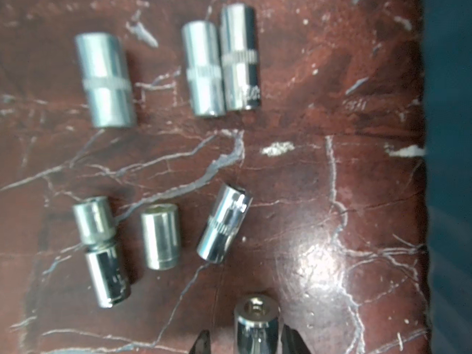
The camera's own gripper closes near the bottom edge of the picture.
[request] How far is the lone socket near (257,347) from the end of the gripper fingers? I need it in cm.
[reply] 0.9 cm
